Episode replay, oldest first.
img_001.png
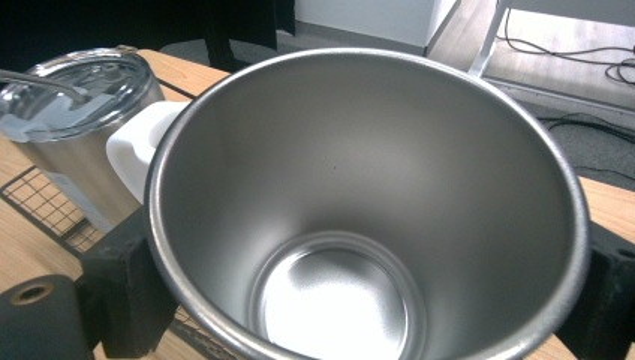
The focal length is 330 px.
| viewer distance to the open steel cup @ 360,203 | 125 mm |
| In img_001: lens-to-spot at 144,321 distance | 67 mm |
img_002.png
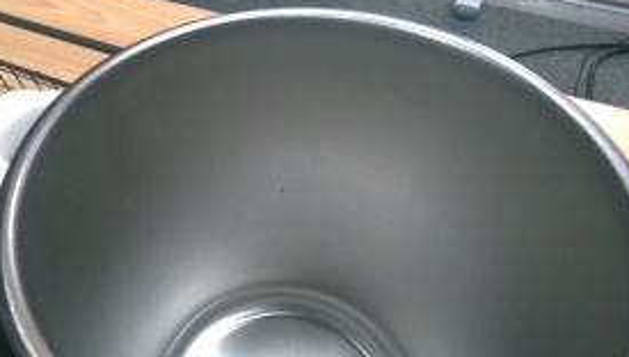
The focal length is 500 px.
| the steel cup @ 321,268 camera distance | 129 mm |
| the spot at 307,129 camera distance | 108 mm |
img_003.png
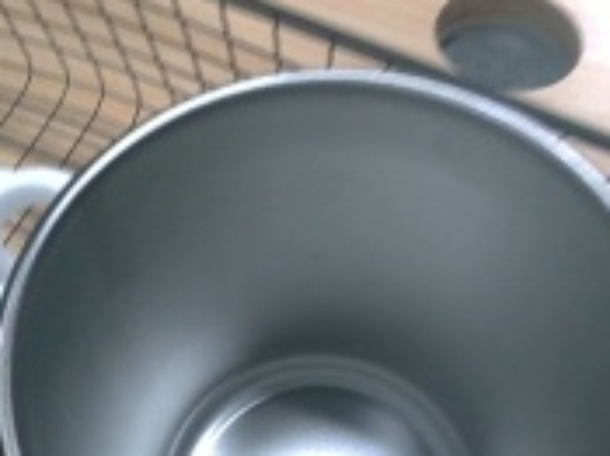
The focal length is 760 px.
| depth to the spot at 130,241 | 115 mm |
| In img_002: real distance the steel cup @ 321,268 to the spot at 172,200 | 45 mm |
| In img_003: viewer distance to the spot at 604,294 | 109 mm |
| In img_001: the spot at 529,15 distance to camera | 1926 mm |
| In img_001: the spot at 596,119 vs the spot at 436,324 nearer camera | the spot at 436,324 |
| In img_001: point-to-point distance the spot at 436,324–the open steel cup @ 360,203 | 48 mm |
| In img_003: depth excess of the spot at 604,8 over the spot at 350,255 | 141 mm |
